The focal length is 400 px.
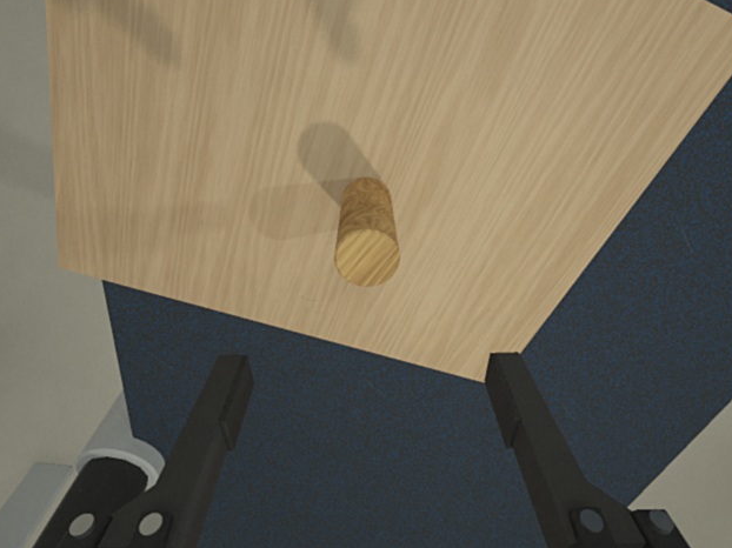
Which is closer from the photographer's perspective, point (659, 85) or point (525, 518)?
point (659, 85)

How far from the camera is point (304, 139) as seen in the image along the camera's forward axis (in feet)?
0.92

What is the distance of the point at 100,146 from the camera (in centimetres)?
28.1

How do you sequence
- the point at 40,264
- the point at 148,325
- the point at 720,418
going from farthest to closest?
1. the point at 720,418
2. the point at 40,264
3. the point at 148,325

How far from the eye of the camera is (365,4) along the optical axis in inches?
9.37

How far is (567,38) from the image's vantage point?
0.25 metres

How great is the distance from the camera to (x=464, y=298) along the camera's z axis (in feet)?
1.15

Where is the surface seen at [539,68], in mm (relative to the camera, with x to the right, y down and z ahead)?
(110, -130, 256)

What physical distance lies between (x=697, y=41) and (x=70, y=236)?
456mm

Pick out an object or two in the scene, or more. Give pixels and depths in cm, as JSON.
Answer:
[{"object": "cylinder", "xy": [366, 234], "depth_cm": 21.8}]

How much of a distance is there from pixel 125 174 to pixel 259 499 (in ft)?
1.40

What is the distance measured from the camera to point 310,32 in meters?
0.24

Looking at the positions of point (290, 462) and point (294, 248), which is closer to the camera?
point (294, 248)

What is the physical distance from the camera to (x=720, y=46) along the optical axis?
25.0 centimetres

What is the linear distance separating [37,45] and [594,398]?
1.31m

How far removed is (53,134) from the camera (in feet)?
0.91

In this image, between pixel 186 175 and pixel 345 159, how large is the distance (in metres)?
0.12

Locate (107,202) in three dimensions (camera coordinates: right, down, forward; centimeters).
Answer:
(-19.4, -5.3, 30.3)
